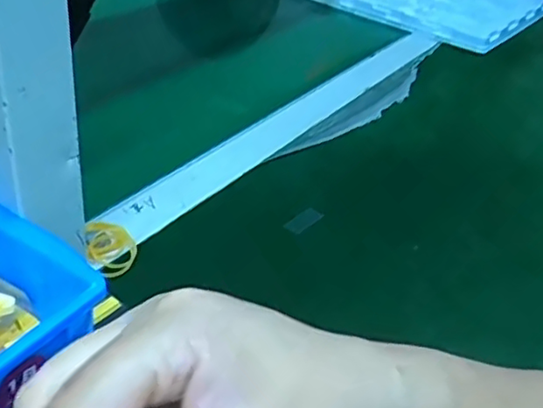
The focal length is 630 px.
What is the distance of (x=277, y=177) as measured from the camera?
526 millimetres

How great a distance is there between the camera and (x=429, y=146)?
2.071 ft

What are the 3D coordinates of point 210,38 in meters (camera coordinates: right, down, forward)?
(-0.189, -0.512, 1.939)

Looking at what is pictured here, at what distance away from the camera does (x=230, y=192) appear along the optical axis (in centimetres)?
48.8

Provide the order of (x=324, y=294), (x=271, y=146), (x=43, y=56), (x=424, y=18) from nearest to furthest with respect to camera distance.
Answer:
(x=43, y=56) → (x=324, y=294) → (x=271, y=146) → (x=424, y=18)

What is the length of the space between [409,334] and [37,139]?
27.6 centimetres

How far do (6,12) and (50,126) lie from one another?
6.7cm

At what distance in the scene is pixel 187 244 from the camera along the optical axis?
44.3 cm

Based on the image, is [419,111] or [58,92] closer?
[58,92]

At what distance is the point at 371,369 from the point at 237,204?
29.2cm

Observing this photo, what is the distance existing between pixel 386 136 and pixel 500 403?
420 mm

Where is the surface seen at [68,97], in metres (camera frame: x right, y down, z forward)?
(-0.104, -0.055, 0.326)

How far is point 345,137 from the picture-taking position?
23.36 inches

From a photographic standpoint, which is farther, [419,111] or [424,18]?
[424,18]

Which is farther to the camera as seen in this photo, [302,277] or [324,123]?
[324,123]

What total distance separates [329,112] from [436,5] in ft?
1.283

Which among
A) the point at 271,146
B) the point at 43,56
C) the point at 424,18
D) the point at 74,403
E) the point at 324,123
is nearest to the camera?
the point at 74,403

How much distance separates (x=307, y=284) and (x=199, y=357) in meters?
0.280

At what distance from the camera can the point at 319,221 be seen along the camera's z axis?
48.0 cm

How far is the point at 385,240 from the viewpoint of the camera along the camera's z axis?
1.560 feet

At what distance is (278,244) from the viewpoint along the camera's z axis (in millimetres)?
466

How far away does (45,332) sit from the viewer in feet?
0.949

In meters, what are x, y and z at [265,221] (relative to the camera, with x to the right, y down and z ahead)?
(-0.005, 0.013, 0.477)
